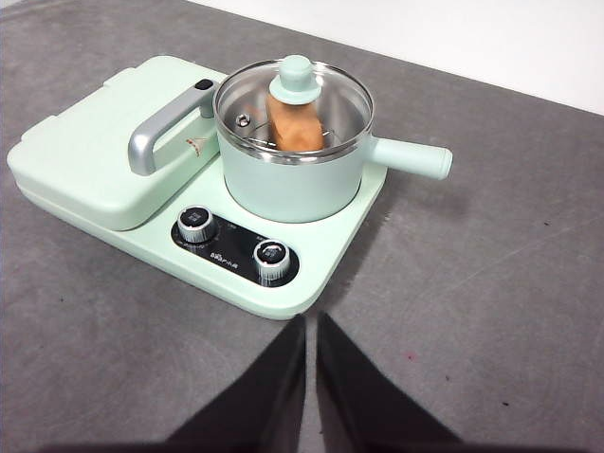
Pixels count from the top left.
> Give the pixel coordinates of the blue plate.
blue plate not visible
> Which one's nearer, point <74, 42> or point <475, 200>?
point <475, 200>
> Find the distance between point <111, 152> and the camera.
442 mm
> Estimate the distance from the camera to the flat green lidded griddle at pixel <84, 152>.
442 mm
